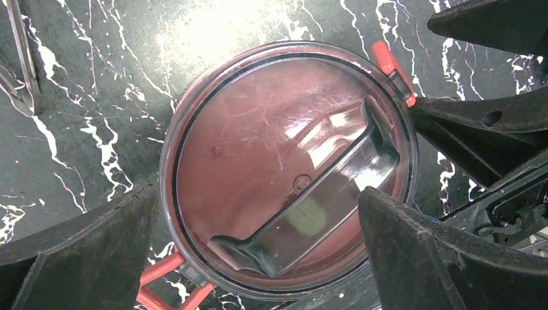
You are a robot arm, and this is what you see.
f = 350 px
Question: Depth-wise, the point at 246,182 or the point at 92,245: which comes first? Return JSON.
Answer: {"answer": "point at 92,245"}

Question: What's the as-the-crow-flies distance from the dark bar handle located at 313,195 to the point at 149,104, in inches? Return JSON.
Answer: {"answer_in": 9.0}

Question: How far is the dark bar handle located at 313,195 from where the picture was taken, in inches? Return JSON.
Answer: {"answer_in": 6.1}

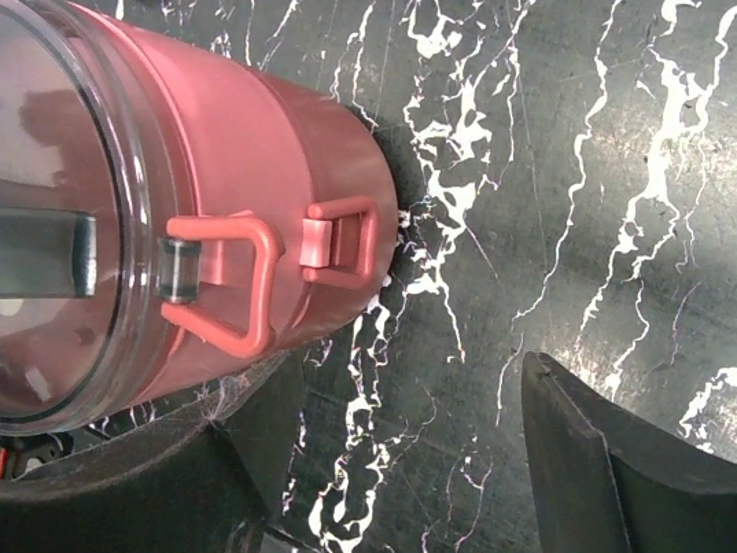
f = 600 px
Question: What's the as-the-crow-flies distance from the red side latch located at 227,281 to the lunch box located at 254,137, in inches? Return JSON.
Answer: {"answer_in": 2.2}

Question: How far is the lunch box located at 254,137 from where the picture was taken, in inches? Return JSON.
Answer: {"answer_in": 8.6}

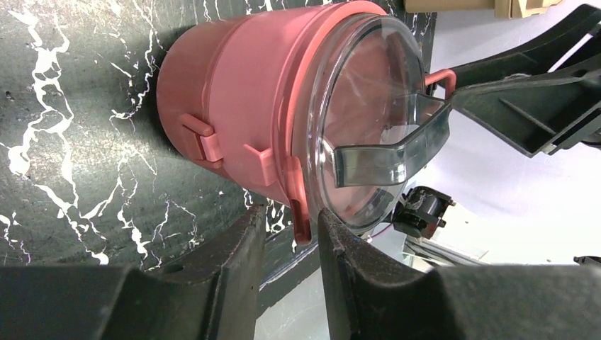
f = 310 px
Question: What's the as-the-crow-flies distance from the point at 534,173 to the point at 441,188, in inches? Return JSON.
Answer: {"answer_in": 8.5}

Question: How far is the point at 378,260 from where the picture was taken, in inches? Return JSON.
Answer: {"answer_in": 3.1}

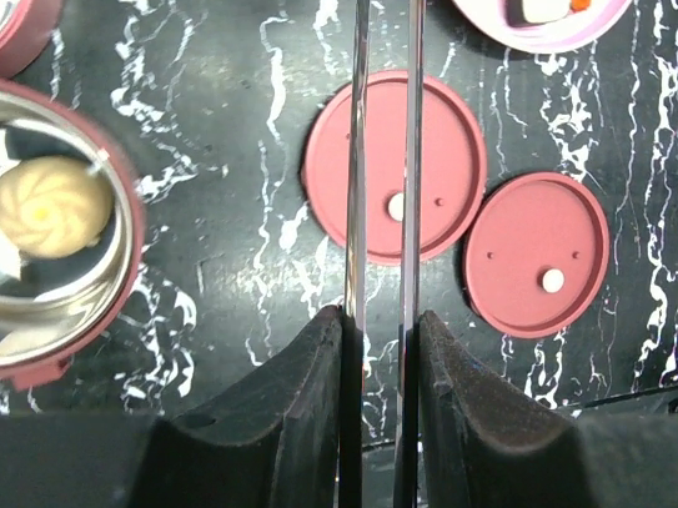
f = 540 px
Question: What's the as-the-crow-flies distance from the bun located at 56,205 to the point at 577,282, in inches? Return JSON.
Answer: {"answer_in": 16.3}

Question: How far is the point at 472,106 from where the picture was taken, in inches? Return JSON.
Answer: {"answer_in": 16.5}

